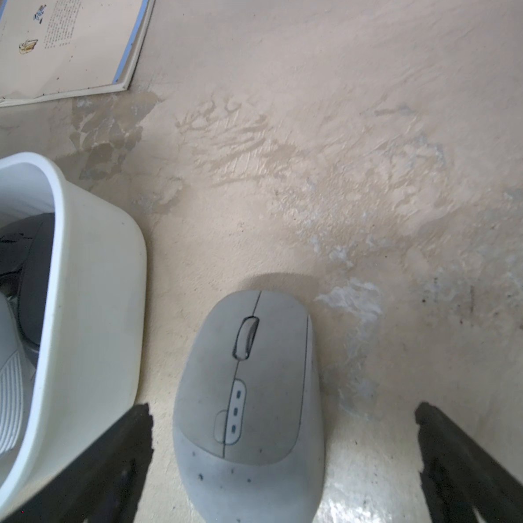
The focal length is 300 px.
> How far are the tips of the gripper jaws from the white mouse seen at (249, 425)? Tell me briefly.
Around 1.2 inches, I'd say.
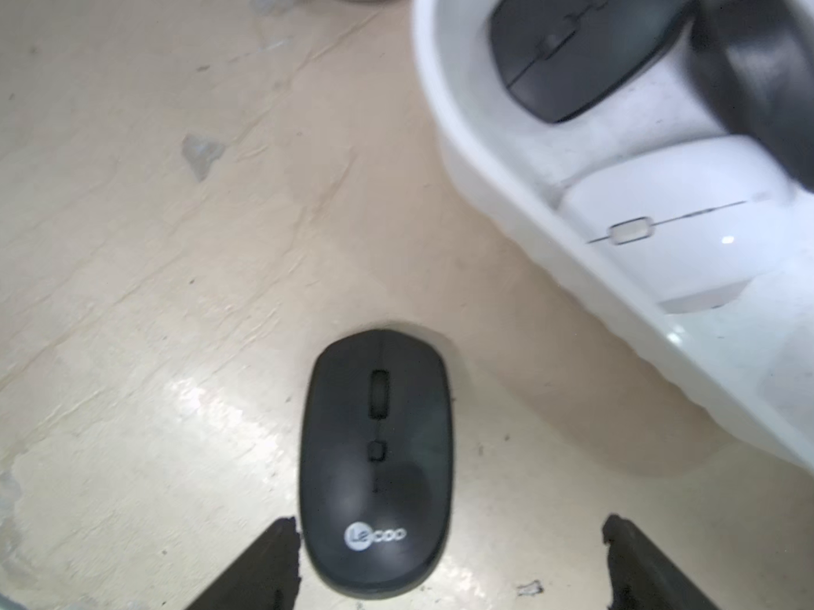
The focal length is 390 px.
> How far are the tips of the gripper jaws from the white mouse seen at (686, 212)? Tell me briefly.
Around 5.6 inches, I'd say.
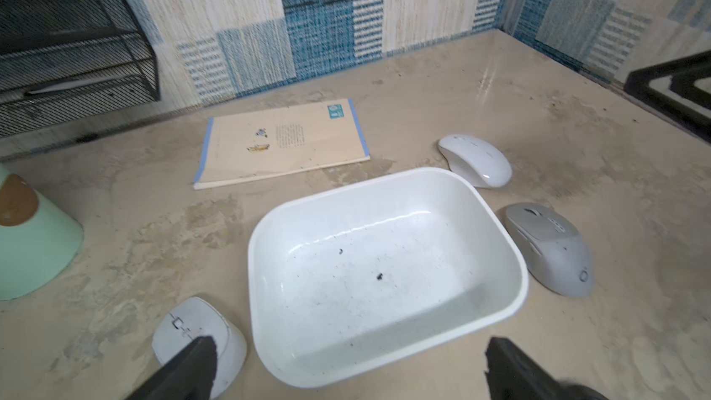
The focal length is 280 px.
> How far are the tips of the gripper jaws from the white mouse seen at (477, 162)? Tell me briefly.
Around 13.7 inches, I'd say.
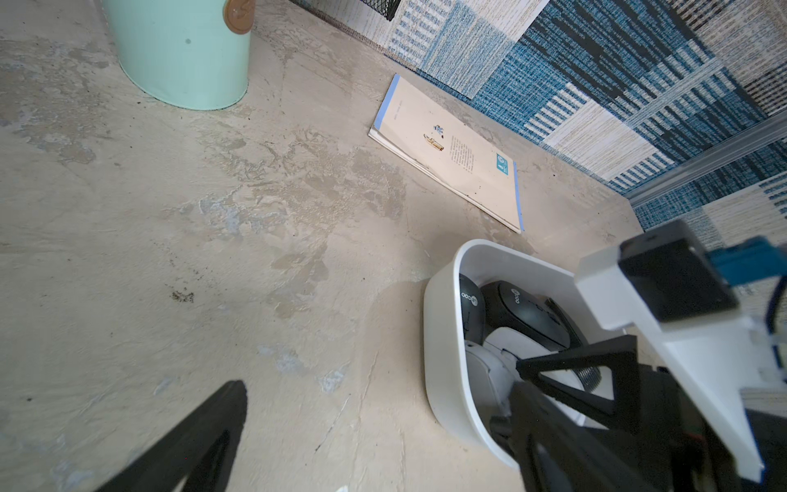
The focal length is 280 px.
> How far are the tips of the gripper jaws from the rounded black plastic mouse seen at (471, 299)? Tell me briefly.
Around 7.5 inches, I'd say.
